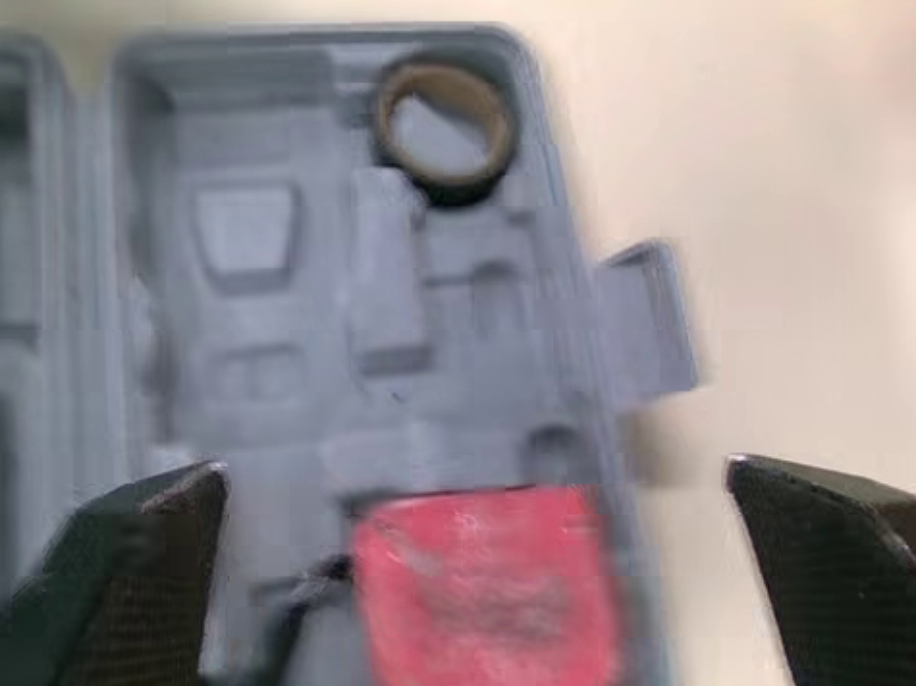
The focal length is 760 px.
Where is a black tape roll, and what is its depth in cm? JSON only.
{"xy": [454, 89], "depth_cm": 22.4}
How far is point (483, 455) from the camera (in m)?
0.20
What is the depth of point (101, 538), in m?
0.07
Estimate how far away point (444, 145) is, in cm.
22.1
